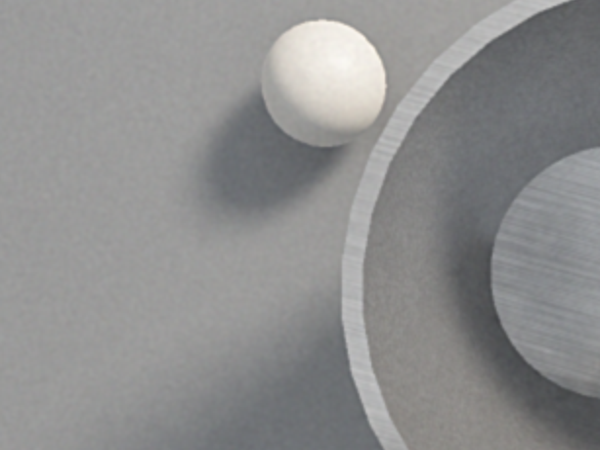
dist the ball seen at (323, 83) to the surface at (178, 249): 6 cm
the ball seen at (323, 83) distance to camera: 20 cm
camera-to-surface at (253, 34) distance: 23 cm
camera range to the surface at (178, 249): 23 cm
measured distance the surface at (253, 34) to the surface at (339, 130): 4 cm
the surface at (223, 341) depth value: 23 cm
